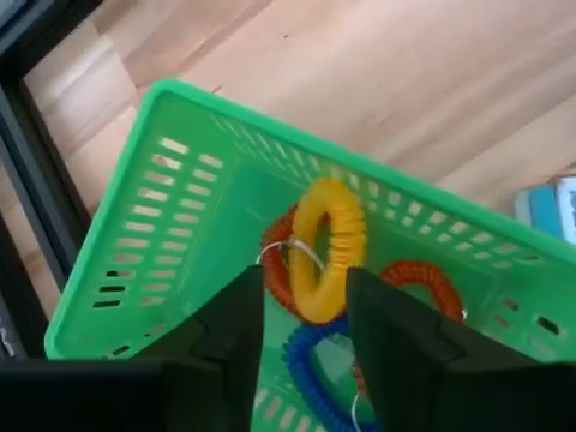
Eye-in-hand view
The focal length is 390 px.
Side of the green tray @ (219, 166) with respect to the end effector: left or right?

left

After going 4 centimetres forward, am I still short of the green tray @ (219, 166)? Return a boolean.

True

